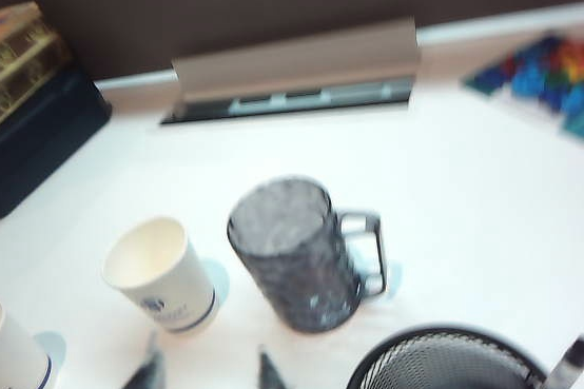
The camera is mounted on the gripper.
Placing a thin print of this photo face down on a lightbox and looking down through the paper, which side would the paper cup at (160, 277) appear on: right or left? right
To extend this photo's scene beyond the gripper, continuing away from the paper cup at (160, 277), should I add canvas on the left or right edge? right
